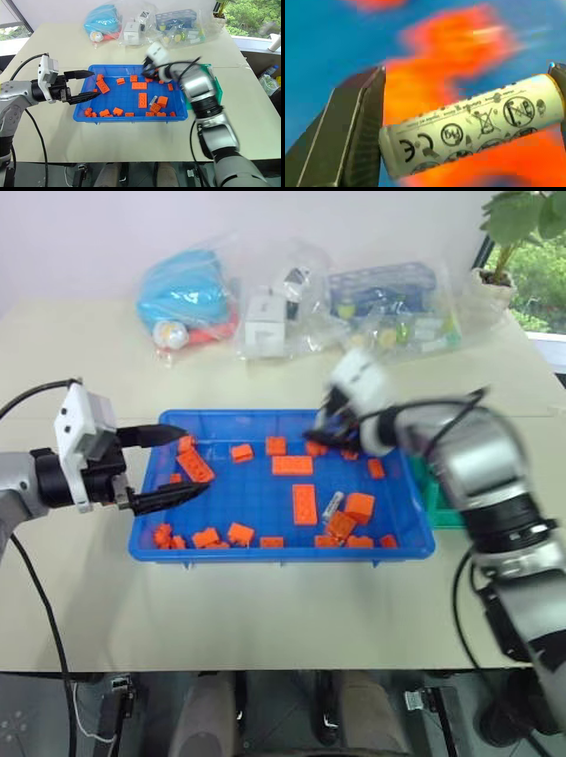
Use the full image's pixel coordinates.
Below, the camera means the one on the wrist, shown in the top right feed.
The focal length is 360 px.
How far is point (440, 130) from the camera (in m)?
0.087
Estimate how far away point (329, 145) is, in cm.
6.6
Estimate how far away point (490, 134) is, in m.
0.088
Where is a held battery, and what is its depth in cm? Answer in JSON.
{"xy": [472, 123], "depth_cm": 8.8}
